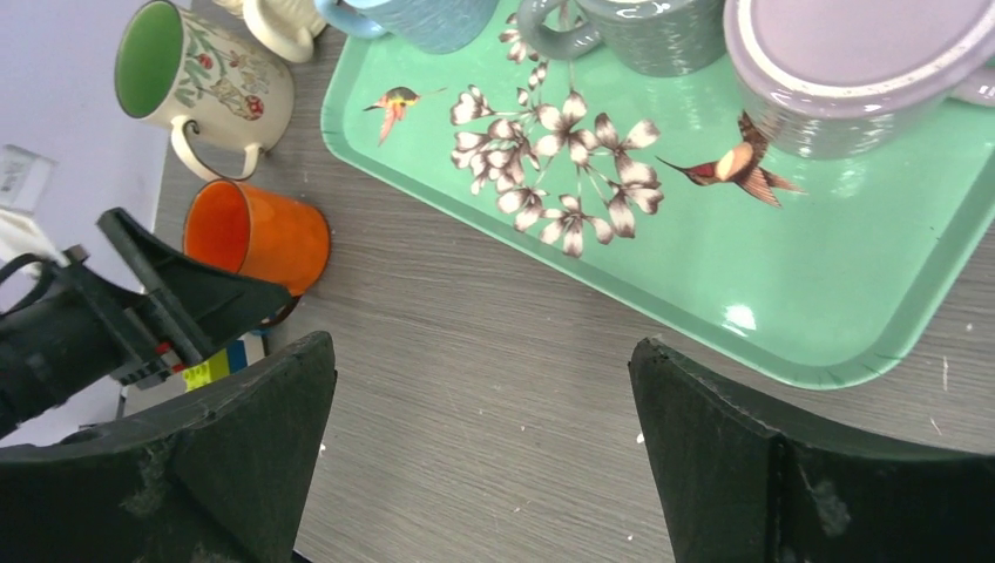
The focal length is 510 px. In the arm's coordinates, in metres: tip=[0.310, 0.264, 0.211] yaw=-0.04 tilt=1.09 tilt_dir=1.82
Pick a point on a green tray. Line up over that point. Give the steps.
Green tray: pixel (803, 284)
Spot straight below the gripper: (637, 355)
Error right in the image ≈ 0.093 m
Error up in the image ≈ 0.037 m
Image right, in the arm's axes = (cos(yaw), sin(yaw)) = (cos(-0.04), sin(-0.04)) = (0.999, -0.040)
Image up, in the arm's axes = (-sin(yaw), cos(yaw)) = (0.040, 0.999)
Move = error right · image right + error up · image up = 0.093 · (0.999, -0.040) + 0.037 · (0.040, 0.999) = (0.094, 0.033) m
Goal = tip + move = (0.310, 0.264) + (0.094, 0.033) = (0.404, 0.297) m
Distance to move = √(0.094² + 0.033²) = 0.100 m
Lined up before moving (within 0.02 m)? 0.100 ≥ 0.02, so no
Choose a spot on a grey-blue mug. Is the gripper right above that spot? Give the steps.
Grey-blue mug: pixel (437, 24)
Spot straight below the gripper: (637, 355)
Error right in the image ≈ -0.116 m
Error up in the image ≈ 0.235 m
Image right, in the arm's axes = (cos(yaw), sin(yaw)) = (cos(-0.04), sin(-0.04)) = (0.999, -0.040)
Image up, in the arm's axes = (-sin(yaw), cos(yaw)) = (0.040, 0.999)
Move = error right · image right + error up · image up = -0.116 · (0.999, -0.040) + 0.235 · (0.040, 0.999) = (-0.106, 0.239) m
Goal = tip + move = (0.310, 0.264) + (-0.106, 0.239) = (0.204, 0.503) m
Distance to move = √((-0.106)² + 0.239²) = 0.261 m
Lined up (within 0.02 m)? 0.261 ≥ 0.02, so no
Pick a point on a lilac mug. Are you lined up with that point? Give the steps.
Lilac mug: pixel (851, 65)
Spot straight below the gripper: (637, 355)
Error right in the image ≈ 0.112 m
Error up in the image ≈ 0.112 m
Image right, in the arm's axes = (cos(yaw), sin(yaw)) = (cos(-0.04), sin(-0.04)) = (0.999, -0.040)
Image up, in the arm's axes = (-sin(yaw), cos(yaw)) = (0.040, 0.999)
Move = error right · image right + error up · image up = 0.112 · (0.999, -0.040) + 0.112 · (0.040, 0.999) = (0.116, 0.107) m
Goal = tip + move = (0.310, 0.264) + (0.116, 0.107) = (0.426, 0.371) m
Distance to move = √(0.116² + 0.107²) = 0.158 m
Lined up (within 0.02 m)? 0.158 ≥ 0.02, so no
